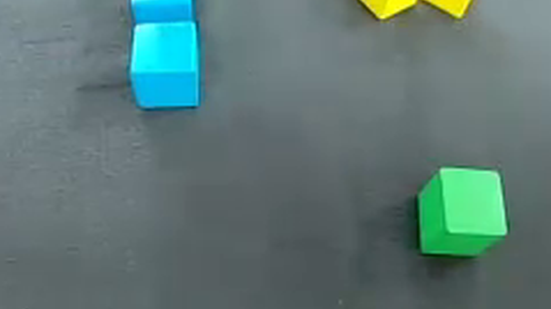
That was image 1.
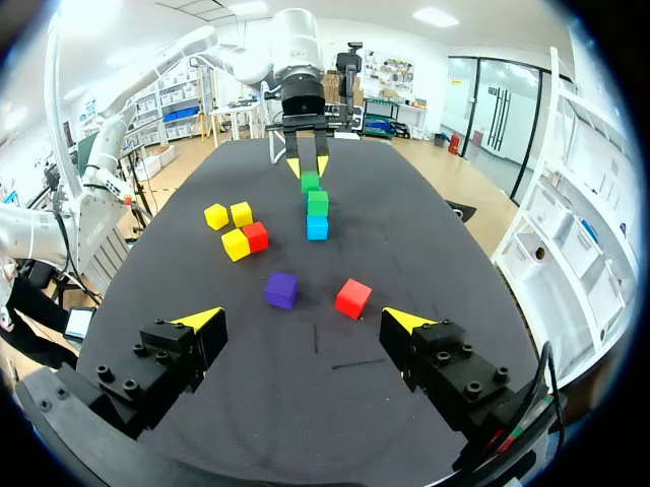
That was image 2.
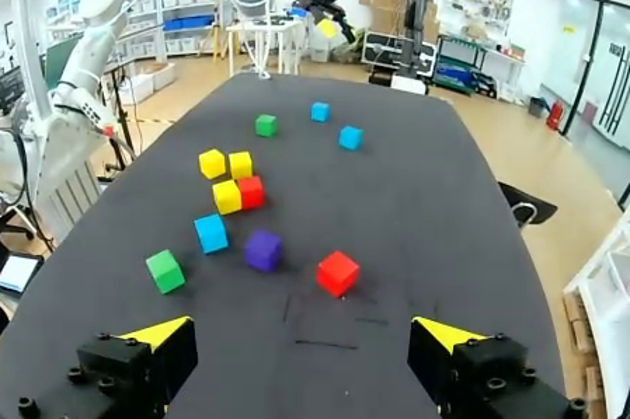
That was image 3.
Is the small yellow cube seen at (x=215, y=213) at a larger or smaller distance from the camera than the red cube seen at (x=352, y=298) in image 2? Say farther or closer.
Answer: farther
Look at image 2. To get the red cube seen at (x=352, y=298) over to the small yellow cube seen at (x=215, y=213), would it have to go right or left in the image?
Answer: left
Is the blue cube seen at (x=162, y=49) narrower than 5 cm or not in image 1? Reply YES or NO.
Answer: YES
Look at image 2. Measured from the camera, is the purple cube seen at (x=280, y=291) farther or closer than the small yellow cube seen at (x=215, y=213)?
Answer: closer
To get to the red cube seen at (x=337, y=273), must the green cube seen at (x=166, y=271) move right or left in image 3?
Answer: right
